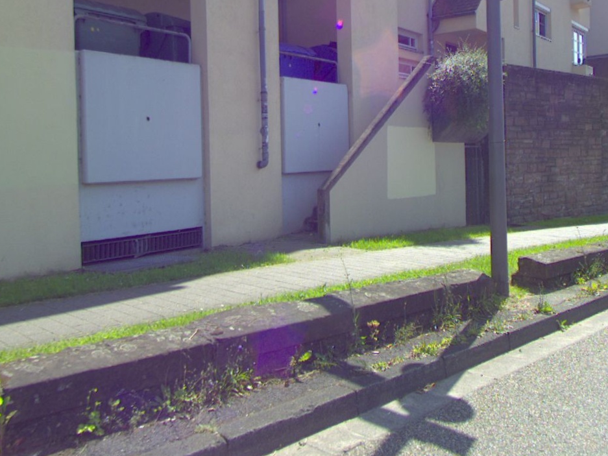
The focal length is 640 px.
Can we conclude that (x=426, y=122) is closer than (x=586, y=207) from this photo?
Yes

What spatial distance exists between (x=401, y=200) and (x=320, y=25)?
7569 mm

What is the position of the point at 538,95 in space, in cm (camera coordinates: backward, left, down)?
(-1559, -568, -310)

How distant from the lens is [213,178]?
9462 mm

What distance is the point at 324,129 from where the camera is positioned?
11.6 meters

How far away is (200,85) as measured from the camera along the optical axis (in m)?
9.14

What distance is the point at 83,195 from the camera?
7.88 m

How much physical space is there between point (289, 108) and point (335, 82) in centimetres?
224

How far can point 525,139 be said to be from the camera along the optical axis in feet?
50.2

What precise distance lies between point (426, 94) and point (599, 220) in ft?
20.2

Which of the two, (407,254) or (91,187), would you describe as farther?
(407,254)

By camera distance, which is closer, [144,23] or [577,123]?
[144,23]

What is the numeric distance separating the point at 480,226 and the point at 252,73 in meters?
5.84

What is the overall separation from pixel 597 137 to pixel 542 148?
9.97 feet

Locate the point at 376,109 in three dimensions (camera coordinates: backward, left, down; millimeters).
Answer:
(-12953, -1452, -2301)

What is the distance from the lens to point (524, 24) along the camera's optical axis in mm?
19732

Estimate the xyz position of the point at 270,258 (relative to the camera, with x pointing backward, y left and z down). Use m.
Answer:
(-8.38, 0.43, 0.37)

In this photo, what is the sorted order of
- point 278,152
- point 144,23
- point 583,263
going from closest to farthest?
point 583,263, point 144,23, point 278,152

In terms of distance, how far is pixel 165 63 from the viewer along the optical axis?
8.58 meters

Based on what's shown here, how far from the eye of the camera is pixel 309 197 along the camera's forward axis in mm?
11469

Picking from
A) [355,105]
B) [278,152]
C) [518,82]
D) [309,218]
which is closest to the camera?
[278,152]

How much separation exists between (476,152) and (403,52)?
3.46 m

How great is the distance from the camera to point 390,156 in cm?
1179
